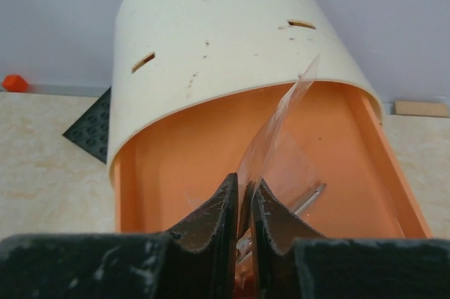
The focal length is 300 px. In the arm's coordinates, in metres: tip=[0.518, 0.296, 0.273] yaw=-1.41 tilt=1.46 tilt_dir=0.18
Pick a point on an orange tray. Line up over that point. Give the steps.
Orange tray: pixel (174, 162)
Where the gripper would land: (269, 268)
Offset right in the image ≈ -0.063 m
Offset up in the image ≈ 0.045 m
Image right, in the arm's axes = (cos(yaw), sin(yaw)) = (cos(-1.41), sin(-1.41)) = (0.160, -0.987)
Image up, in the arm's axes = (-sin(yaw), cos(yaw)) = (0.987, 0.160)
Move = offset right × image right + offset up × image up = -0.063 × (0.160, -0.987) + 0.045 × (0.987, 0.160) = (0.034, 0.069) m
Goal = tip + move = (0.518, 0.296) + (0.034, 0.069) = (0.552, 0.365) m
Length of the move = √(0.034² + 0.069²) = 0.077 m
Already lined up (within 0.02 m)? 0.077 ≥ 0.02, so no
